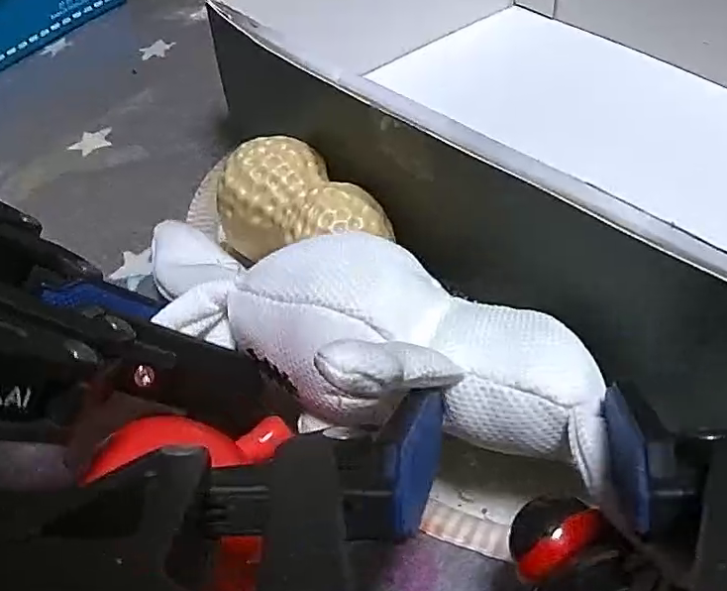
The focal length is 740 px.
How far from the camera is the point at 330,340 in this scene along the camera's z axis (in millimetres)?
149

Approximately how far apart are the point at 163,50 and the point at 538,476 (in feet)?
1.130

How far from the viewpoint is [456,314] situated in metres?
0.153

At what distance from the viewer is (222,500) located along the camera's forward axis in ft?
0.300

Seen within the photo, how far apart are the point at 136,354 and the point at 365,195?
0.328ft

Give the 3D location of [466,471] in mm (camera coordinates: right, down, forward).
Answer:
(27, 50, 203)

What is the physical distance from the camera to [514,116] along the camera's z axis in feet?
1.044

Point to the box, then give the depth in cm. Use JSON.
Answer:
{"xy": [621, 272], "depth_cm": 16.6}

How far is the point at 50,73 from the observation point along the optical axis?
1.385 feet

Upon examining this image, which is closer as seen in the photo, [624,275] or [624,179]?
[624,275]

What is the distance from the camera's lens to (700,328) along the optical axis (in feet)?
0.511

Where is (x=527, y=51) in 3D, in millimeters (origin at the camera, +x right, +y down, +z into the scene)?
(82, -126, 360)

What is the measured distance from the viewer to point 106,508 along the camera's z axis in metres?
0.085

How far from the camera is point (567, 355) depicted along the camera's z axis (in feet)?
0.476

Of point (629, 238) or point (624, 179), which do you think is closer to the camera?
point (629, 238)

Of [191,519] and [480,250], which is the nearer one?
[191,519]

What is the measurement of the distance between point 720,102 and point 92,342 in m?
0.292

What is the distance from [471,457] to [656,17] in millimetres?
248
